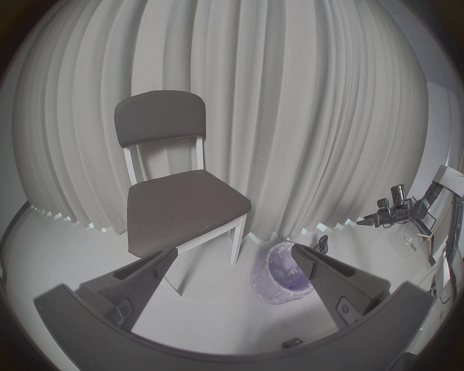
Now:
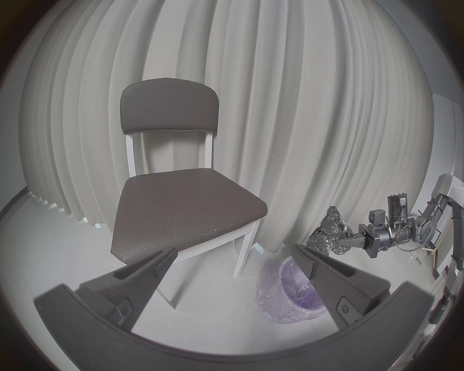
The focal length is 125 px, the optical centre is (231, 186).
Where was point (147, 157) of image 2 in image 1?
[144, 164]
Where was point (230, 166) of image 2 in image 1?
[220, 167]
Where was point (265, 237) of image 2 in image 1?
[258, 227]
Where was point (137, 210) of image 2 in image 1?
[144, 215]
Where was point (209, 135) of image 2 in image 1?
[199, 139]
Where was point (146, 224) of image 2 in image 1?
[153, 226]
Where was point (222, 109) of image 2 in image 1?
[209, 115]
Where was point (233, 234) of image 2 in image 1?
[223, 228]
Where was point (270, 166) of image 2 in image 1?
[255, 165]
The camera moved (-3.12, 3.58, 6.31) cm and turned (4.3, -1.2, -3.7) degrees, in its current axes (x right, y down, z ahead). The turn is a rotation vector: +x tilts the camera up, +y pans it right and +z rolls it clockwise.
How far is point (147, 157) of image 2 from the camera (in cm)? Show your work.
Same point in image 1: (144, 164)
Lens distortion: too large to triangulate
Estimated depth ~ 50.5 cm
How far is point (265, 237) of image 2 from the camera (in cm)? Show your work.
Same point in image 1: (258, 227)
Lens distortion: small
With the camera's turn undone = (258, 227) rotated by (-4.3, 1.2, 3.7) degrees = (258, 240)
Parallax in x = 258 - 265 = -7 px, too small to triangulate
Estimated depth ~ 67.7 cm
